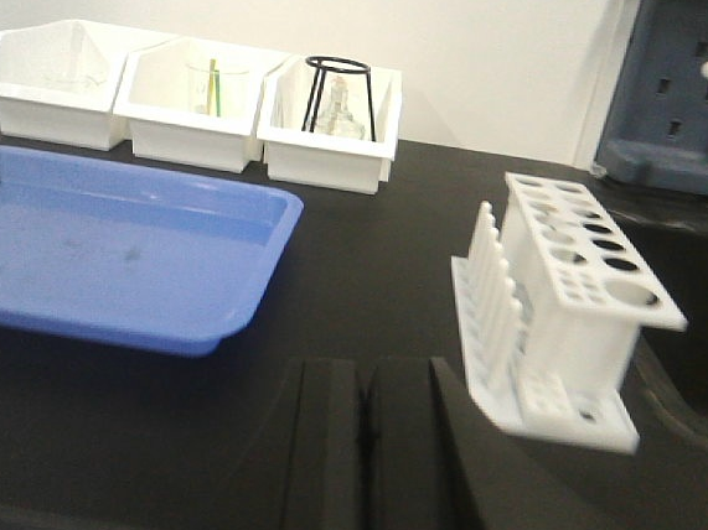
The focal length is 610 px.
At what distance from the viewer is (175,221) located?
0.577 metres

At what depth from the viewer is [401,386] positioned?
106mm

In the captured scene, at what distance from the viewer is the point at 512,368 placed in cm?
40.7

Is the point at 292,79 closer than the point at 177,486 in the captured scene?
No

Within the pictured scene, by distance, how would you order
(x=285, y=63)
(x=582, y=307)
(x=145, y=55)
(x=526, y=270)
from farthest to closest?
(x=285, y=63), (x=145, y=55), (x=526, y=270), (x=582, y=307)

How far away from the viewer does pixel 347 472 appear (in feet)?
0.277

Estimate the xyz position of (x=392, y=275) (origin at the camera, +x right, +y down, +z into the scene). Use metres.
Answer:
(0.034, 0.010, 0.543)

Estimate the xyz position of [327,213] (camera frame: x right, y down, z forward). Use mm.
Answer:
(-27, -54, 650)

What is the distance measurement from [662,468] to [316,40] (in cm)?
74.4

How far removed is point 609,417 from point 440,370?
321 mm

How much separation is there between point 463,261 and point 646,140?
499mm

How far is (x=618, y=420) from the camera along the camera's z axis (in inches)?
15.26

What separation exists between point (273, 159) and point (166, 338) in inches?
14.41

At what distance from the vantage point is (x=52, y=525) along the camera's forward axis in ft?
0.963

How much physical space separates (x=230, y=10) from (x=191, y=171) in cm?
32.8

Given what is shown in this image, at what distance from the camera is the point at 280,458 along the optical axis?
0.087 m

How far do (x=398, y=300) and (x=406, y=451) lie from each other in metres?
0.416

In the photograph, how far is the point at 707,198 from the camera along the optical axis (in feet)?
2.795

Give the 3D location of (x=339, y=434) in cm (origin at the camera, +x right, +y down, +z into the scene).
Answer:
(-0.2, 2.5, 9.2)

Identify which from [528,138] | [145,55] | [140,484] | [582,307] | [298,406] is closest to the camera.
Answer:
[298,406]

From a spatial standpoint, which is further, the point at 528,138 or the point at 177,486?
the point at 528,138

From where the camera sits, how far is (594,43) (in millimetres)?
874

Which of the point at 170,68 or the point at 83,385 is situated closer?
the point at 83,385
